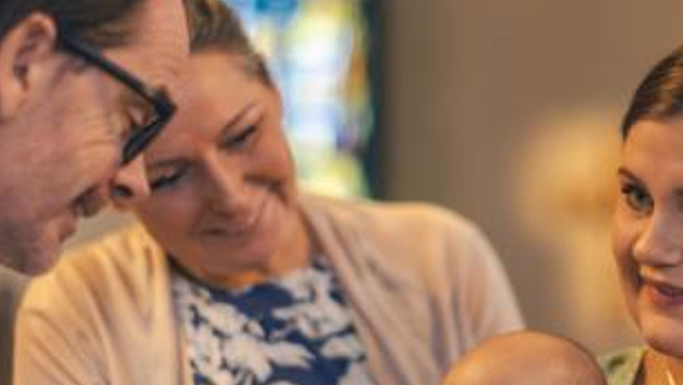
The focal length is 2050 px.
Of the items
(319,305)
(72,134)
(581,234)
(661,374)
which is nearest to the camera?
(72,134)

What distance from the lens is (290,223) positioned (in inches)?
130

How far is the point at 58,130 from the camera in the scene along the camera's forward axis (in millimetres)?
2306

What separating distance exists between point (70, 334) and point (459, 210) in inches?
261

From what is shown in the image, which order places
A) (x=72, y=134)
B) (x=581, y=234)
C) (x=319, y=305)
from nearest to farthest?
(x=72, y=134), (x=319, y=305), (x=581, y=234)

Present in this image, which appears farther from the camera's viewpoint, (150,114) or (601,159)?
(601,159)

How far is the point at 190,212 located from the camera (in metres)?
3.11

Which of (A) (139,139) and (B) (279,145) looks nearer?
(A) (139,139)

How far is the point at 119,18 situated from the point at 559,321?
7085 mm

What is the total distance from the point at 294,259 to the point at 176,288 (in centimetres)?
20

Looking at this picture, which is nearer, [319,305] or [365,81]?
[319,305]

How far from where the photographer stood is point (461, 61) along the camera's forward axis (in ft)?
32.3

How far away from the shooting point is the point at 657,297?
8.39 ft

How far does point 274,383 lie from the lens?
10.3 ft

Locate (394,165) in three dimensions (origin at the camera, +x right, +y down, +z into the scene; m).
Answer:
(0.26, -0.13, 9.81)

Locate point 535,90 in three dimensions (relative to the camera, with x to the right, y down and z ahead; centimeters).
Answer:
(92, -49, 973)

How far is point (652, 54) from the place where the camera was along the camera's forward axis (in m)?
9.44

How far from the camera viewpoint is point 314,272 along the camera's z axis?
331cm

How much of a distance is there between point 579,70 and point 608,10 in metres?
0.32

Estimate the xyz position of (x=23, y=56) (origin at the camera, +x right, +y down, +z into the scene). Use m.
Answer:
(-0.35, -0.15, 2.27)

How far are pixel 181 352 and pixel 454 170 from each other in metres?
6.68

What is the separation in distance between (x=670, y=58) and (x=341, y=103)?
7126 millimetres

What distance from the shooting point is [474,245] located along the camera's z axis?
11.3ft
